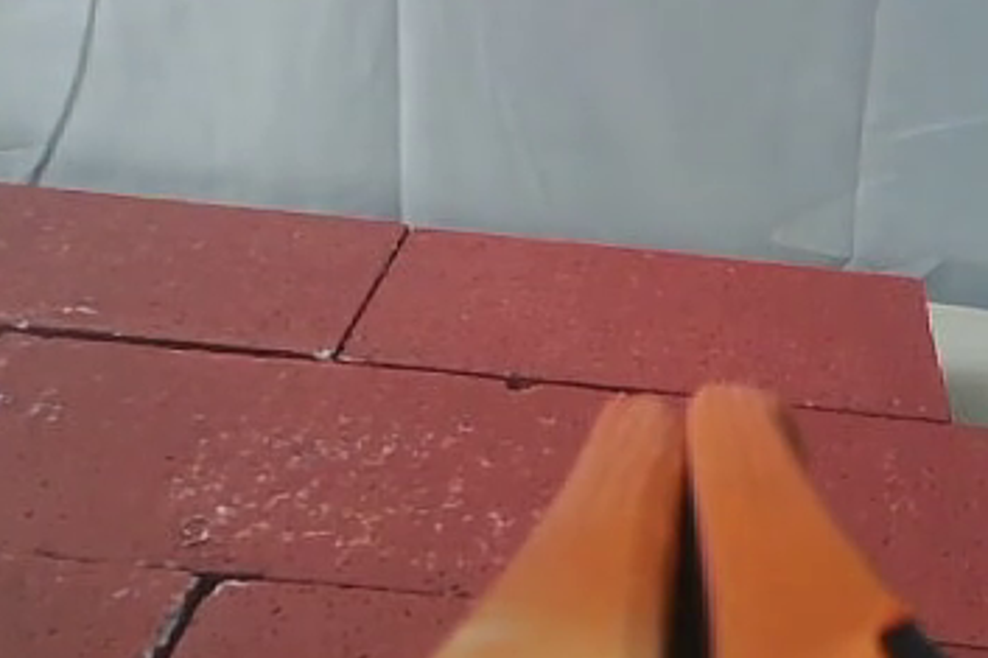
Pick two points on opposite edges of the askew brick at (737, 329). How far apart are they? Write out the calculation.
Real size ~ 23.1 cm
Edge pixels: (379, 293), (933, 350)
Apparent size = sqrt((933 - 379)**2 + (350 - 293)**2) = 557 px
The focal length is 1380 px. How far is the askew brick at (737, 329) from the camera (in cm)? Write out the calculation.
Distance = focal length * real size / apparent size = 1380 * 23.1 / 557 = 57.2 cm
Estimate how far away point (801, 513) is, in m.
0.094
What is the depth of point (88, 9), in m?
0.738
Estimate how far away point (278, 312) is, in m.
0.553
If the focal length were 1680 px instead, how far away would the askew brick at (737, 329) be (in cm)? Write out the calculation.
Distance = focal length * real size / apparent size = 1680 * 23.1 / 557 = 69.7 cm
